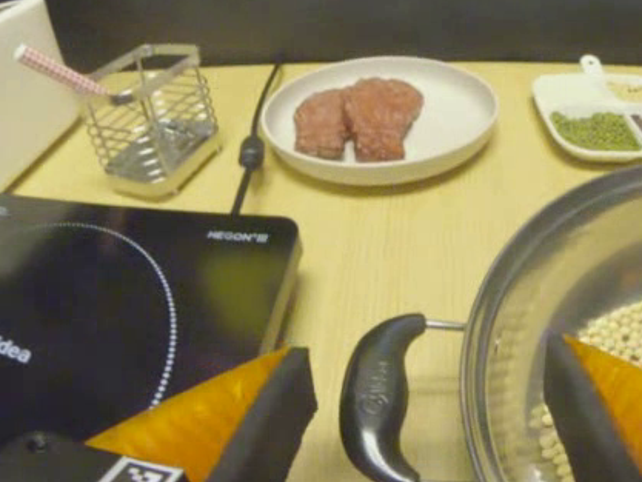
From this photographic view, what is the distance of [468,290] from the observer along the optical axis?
0.299 m

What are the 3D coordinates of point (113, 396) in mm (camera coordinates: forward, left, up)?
(207, 98, -86)

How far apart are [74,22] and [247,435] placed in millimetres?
710

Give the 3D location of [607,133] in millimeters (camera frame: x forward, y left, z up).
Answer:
(373, -253, 101)

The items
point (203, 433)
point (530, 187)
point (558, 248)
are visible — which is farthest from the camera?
point (530, 187)

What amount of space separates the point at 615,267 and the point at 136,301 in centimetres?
25.9

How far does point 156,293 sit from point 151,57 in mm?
504

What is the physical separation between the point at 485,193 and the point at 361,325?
0.160 meters

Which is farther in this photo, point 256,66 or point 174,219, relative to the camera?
point 256,66

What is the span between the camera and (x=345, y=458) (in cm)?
23.3

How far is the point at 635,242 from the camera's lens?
236mm

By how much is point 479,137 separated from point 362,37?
0.863ft

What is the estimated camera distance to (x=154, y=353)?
225mm

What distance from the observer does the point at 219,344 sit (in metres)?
0.227

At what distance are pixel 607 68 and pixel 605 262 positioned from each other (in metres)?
0.397

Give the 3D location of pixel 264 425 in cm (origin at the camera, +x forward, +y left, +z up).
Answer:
(11.9, 1.6, -5.4)

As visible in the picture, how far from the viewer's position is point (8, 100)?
1.377ft

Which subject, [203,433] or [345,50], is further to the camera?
[345,50]

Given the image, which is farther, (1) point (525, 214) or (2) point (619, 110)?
(2) point (619, 110)

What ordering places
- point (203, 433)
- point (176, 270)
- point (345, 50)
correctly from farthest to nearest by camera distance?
point (345, 50), point (176, 270), point (203, 433)

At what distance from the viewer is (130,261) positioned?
276mm

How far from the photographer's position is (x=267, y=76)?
22.64 inches

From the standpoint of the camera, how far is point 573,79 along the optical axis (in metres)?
0.449
